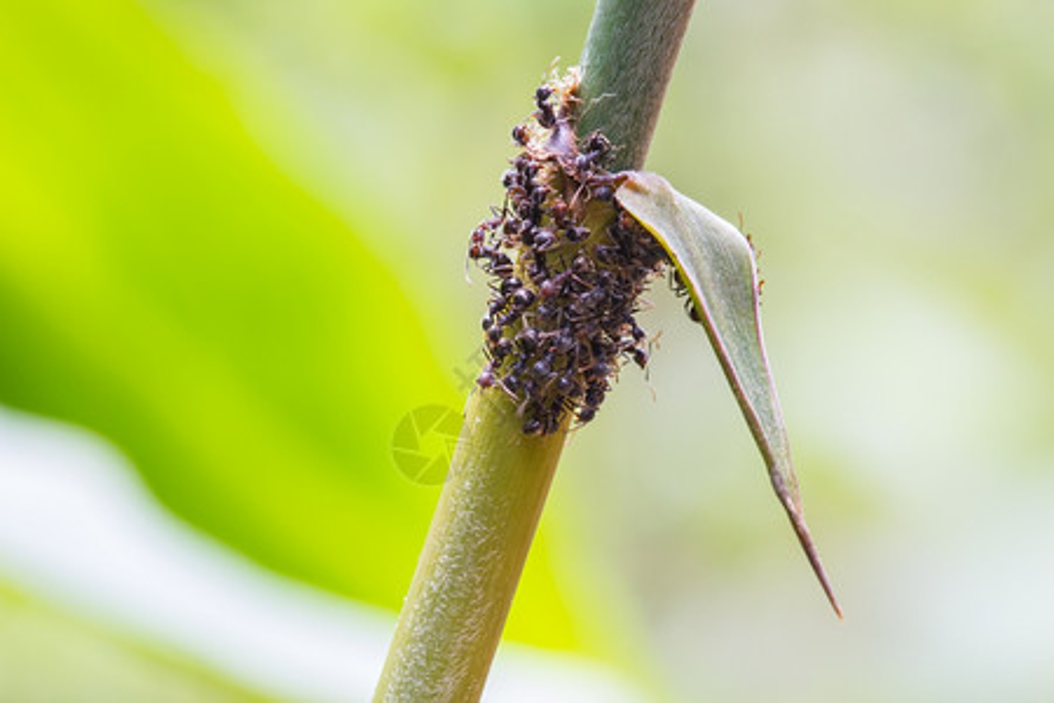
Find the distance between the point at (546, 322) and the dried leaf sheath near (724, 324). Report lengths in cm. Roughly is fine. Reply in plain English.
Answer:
Going straight from the point at (546, 322) to the dried leaf sheath near (724, 324) covers 3 centimeters.
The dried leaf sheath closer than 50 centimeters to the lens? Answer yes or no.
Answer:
yes
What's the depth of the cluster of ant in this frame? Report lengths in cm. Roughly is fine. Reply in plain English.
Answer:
The cluster of ant sits 22 centimeters from the camera.
